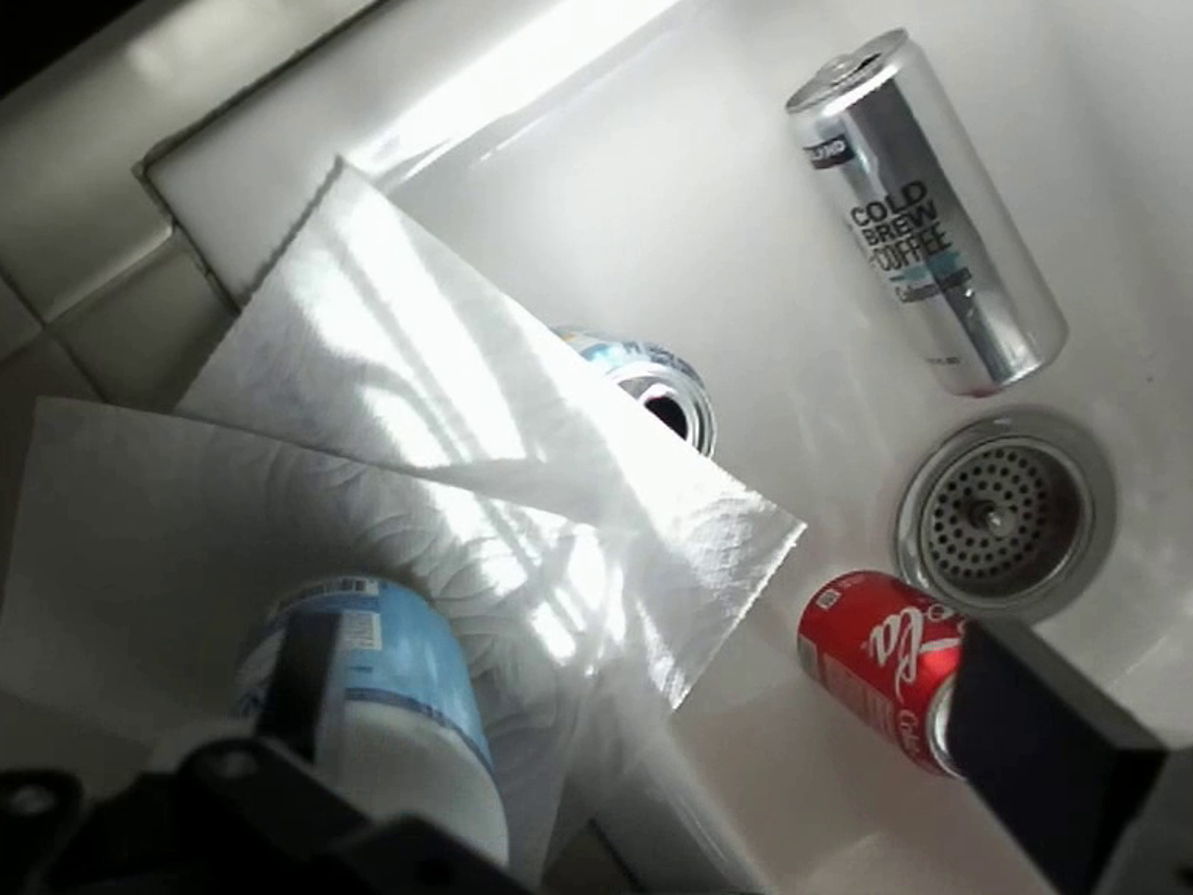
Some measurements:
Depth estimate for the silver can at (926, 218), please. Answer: 0.475 metres
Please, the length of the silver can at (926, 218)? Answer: 0.165 metres
